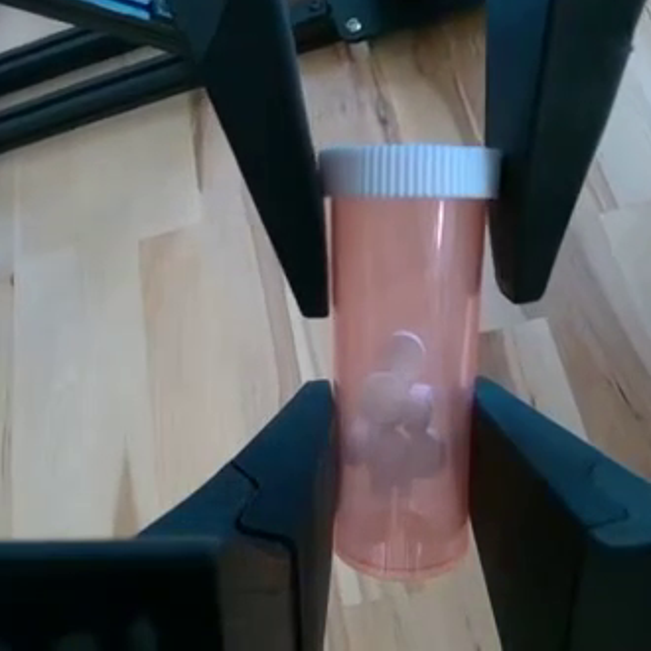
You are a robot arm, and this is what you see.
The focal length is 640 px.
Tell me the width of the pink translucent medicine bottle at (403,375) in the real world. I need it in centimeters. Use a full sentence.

The breadth of the pink translucent medicine bottle at (403,375) is about 2 cm.

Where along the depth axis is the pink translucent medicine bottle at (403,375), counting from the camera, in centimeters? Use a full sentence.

The depth of the pink translucent medicine bottle at (403,375) is 9 cm.

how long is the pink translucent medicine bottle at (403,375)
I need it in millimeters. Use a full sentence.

Taking its longest dimension, the pink translucent medicine bottle at (403,375) measures about 62 mm.

